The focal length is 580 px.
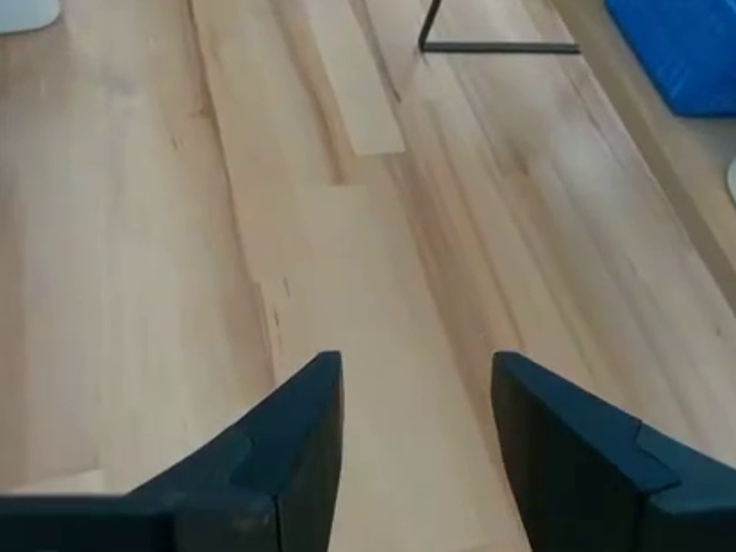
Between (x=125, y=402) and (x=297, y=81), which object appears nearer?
(x=125, y=402)

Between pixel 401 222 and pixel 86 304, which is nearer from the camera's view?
pixel 86 304

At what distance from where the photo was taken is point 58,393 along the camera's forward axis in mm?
301

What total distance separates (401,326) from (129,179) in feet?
0.65

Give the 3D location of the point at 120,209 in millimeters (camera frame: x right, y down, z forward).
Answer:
(-153, -41, 362)

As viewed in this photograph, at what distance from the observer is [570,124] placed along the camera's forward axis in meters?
0.50

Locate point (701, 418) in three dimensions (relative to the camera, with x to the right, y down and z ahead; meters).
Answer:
(0.219, 0.094, 0.380)

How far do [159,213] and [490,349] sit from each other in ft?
0.74

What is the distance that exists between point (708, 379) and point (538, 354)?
0.13m

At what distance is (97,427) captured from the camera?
11.69 inches

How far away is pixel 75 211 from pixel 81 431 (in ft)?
0.45

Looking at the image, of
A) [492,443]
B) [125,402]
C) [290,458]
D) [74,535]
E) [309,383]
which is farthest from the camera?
[492,443]

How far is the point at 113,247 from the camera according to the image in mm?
348

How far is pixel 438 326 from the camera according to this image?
37.1cm

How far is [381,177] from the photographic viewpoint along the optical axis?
1.382ft

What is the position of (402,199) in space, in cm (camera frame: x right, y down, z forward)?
(2.5, -5.4, 41.6)

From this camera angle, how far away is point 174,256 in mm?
355

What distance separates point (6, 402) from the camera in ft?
0.96

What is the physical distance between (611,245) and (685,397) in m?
0.12

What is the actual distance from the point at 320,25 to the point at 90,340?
1.049ft

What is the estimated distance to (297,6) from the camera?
19.53 inches

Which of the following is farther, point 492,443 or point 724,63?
point 492,443

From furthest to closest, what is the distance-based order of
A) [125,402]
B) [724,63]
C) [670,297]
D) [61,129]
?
[670,297], [61,129], [125,402], [724,63]
